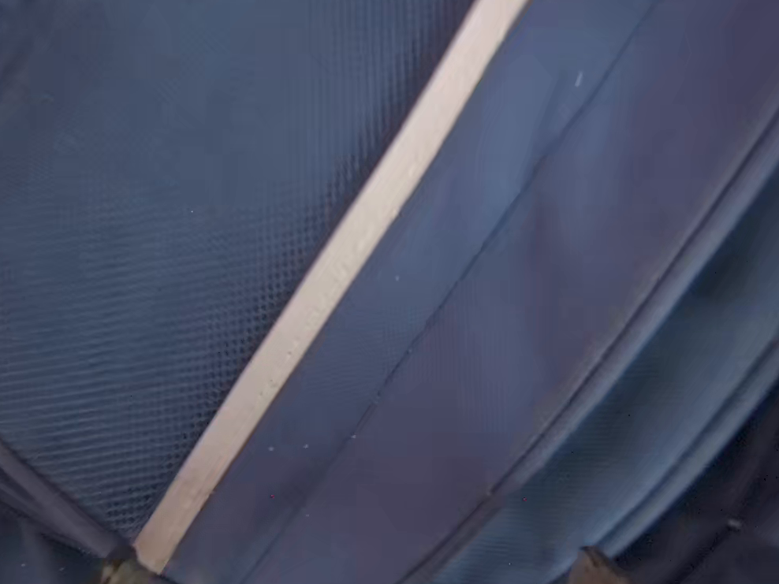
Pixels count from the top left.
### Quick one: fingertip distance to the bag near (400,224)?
Distance is 2.6 inches.

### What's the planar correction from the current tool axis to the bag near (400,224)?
You'd move 0.4 inches to the right and 1.8 inches up.

